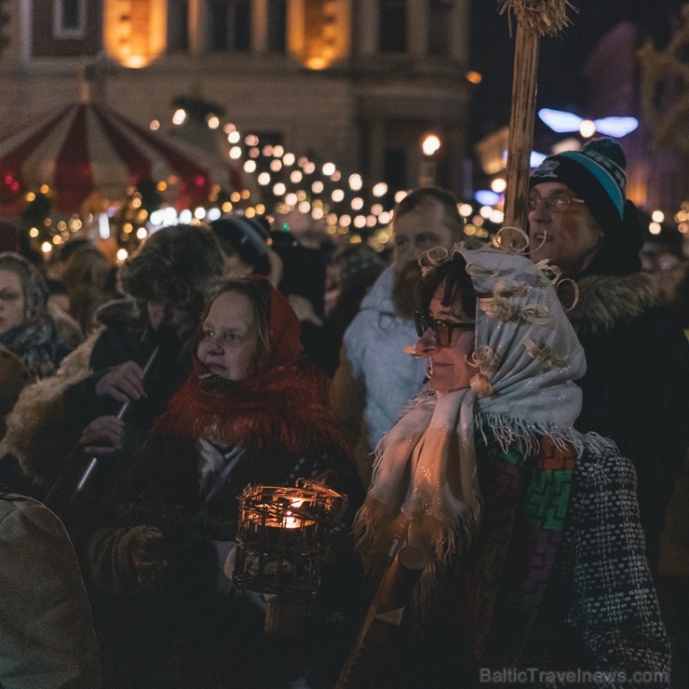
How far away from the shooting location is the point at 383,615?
2.35 meters

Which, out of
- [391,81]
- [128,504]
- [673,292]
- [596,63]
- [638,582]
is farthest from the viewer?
[596,63]

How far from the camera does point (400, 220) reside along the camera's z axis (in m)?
4.22

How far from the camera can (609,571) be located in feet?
7.74

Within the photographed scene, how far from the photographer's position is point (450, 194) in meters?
4.29

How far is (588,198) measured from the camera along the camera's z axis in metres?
3.45

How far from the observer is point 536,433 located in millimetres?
2424

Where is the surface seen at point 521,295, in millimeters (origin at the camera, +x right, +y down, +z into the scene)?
(373, -103, 2447)

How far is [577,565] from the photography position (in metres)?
2.40

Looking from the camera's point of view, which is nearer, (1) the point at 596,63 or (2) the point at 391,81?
(2) the point at 391,81

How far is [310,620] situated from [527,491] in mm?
739

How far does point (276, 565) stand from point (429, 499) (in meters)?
0.38

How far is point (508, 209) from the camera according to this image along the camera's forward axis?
3521 millimetres

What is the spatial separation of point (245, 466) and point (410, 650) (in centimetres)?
86

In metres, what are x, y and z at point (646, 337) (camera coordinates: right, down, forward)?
(0.84, -0.02, 3.25)

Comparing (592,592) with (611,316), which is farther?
(611,316)

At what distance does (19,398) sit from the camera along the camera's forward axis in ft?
13.7

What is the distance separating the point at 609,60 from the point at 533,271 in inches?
2142

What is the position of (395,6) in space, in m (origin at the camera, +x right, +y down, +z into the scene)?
(1.66, -11.10, 38.16)

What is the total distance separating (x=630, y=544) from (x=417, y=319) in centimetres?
68

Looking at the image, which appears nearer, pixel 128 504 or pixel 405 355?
pixel 128 504

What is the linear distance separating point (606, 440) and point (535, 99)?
1.36 m

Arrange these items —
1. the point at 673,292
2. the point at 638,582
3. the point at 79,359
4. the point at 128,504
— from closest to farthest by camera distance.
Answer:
the point at 638,582 → the point at 128,504 → the point at 79,359 → the point at 673,292
